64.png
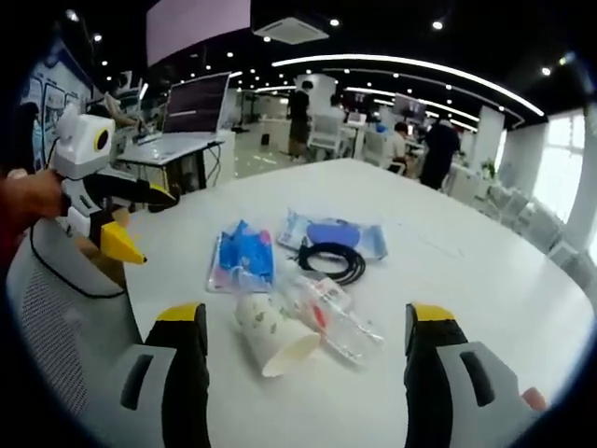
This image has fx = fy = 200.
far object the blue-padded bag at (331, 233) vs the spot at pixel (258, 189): The spot at pixel (258, 189)
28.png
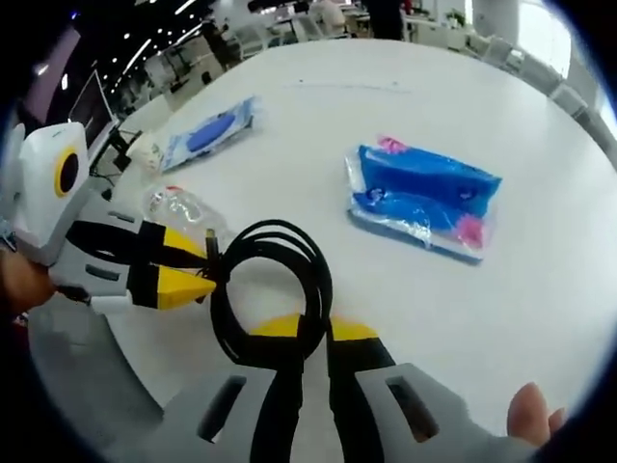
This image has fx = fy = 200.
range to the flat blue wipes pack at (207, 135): 29.7cm
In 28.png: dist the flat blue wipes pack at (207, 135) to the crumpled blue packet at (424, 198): 34.1cm
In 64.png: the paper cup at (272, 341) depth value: 15.3cm
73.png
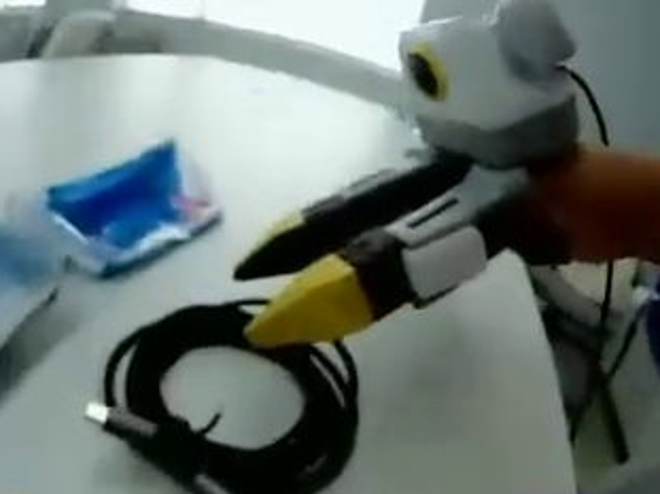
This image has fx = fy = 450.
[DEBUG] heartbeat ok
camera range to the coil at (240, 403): 17.9cm
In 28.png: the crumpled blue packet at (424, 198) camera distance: 15.6cm
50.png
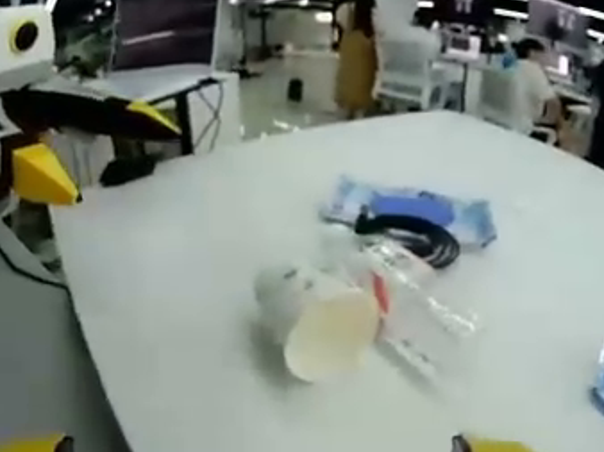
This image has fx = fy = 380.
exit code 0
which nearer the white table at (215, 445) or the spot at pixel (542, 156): The white table at (215, 445)
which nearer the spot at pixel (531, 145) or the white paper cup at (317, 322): The white paper cup at (317, 322)
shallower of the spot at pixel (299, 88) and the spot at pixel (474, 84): The spot at pixel (474, 84)
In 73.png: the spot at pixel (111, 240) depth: 24.4cm
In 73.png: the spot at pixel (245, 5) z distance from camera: 217.8cm
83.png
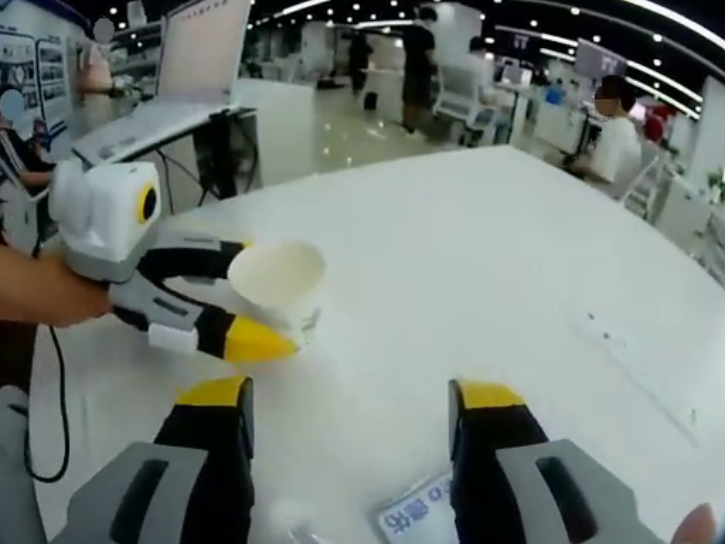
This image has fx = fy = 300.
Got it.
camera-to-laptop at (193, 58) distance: 39.5cm
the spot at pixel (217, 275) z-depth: 23.4cm
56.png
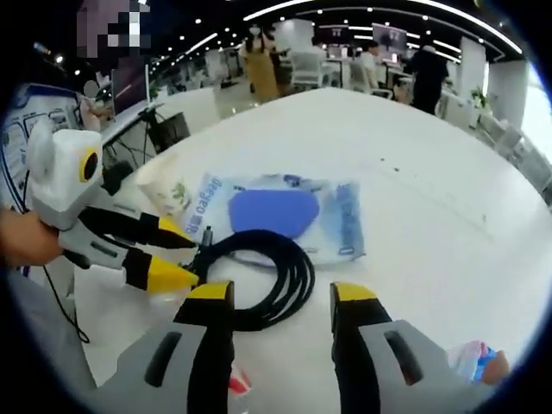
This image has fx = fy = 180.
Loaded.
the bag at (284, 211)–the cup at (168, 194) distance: 14.5cm
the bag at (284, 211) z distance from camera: 20.5cm
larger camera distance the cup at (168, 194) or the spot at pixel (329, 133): The spot at pixel (329, 133)
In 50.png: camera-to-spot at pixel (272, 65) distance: 534.0cm
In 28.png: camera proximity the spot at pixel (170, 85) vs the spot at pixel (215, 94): The spot at pixel (215, 94)
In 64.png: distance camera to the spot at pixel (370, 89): 459.1cm
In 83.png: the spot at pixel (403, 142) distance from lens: 330.5cm
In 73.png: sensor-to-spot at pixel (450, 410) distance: 22.5cm
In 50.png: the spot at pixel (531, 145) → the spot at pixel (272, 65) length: 506.1cm
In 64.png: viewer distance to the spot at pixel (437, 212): 60.6cm
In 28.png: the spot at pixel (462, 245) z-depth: 13.5cm
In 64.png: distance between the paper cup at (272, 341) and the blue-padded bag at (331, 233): 27.4cm
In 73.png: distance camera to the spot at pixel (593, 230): 18.7cm
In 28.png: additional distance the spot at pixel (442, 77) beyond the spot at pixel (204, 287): 16.9cm
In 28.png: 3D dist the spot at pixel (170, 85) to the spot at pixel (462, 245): 632.3cm
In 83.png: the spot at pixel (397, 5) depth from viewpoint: 373.3cm
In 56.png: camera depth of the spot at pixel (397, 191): 22.5cm
